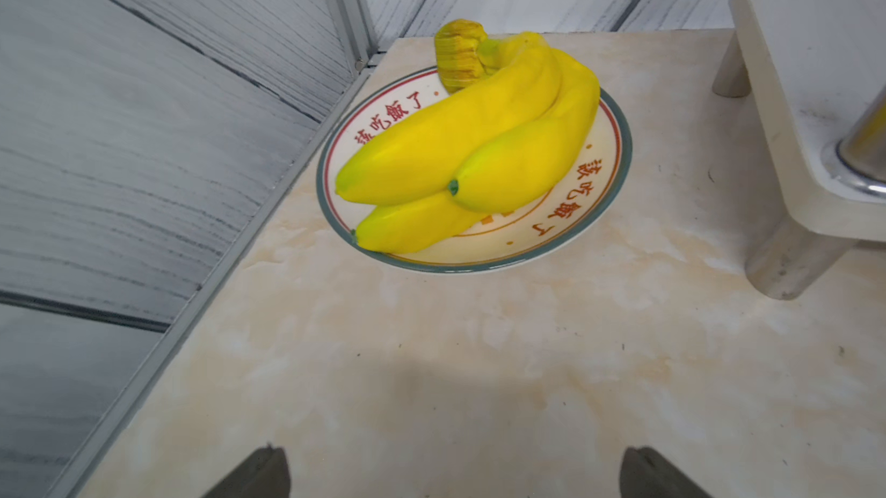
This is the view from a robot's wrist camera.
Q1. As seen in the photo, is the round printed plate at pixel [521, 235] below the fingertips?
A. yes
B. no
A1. B. no

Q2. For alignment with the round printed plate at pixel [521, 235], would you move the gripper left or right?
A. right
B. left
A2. A. right

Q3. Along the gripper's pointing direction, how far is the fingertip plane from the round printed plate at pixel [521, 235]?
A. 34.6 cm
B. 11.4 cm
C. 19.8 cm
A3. B. 11.4 cm

